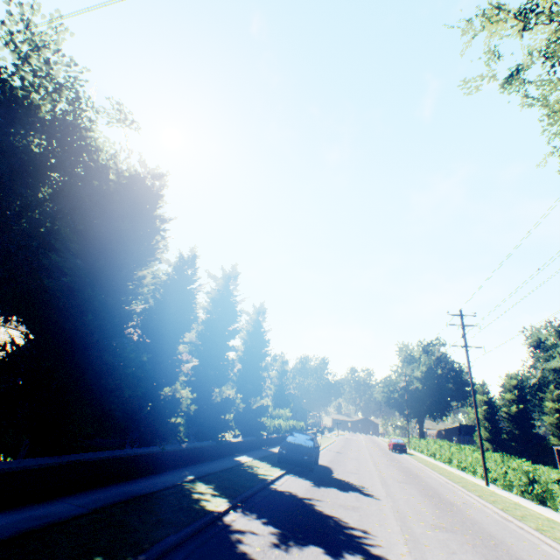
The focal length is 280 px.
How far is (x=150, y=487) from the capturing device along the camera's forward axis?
7891 millimetres

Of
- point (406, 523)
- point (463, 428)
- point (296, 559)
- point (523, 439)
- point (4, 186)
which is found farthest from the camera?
point (463, 428)

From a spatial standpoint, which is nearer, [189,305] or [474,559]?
[474,559]

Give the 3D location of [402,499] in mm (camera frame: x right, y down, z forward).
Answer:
(5005, 8923, 11398)

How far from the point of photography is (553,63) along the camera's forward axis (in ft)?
36.8

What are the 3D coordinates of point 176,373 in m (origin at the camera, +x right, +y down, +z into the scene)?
(-4.37, 3.92, 11.79)

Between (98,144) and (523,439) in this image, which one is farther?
(523,439)

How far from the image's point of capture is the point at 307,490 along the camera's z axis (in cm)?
1061

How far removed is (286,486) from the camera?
10.7 metres

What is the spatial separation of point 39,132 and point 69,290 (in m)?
6.97

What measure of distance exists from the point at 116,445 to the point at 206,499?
8.74 m

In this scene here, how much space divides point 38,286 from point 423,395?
71913mm

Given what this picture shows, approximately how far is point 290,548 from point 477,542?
5733mm

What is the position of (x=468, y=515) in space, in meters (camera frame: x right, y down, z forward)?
(6.96, 8.70, 10.33)

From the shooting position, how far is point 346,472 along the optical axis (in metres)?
15.7

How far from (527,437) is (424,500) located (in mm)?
46565

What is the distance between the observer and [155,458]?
31.6 feet

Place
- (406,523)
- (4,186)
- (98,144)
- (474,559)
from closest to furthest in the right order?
(474,559)
(406,523)
(4,186)
(98,144)

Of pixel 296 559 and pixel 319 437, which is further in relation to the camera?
pixel 319 437

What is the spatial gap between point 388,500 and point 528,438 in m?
49.0

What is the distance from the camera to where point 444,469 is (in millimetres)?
23891

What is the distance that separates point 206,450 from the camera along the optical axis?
12922 millimetres

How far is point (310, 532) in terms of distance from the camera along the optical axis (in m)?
6.69
